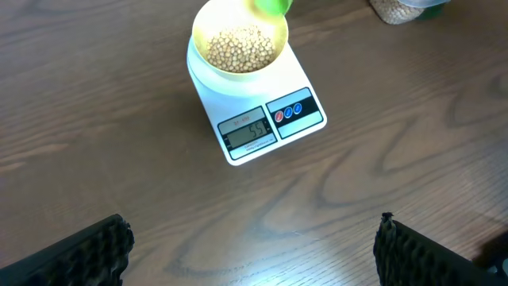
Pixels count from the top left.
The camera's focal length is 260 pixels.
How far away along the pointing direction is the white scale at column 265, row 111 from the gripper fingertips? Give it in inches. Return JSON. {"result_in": 10.6}
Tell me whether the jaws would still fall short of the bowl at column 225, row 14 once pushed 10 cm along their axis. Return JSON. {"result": true}
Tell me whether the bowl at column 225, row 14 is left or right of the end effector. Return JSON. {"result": "left"}
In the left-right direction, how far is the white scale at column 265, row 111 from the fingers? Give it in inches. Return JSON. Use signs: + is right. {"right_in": 0.5}
